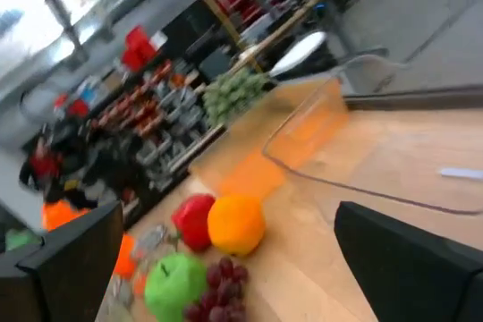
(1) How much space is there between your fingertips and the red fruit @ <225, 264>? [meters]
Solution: 0.232
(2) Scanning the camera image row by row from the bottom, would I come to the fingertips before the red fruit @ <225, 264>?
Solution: no
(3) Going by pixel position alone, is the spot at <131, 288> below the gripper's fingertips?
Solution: yes
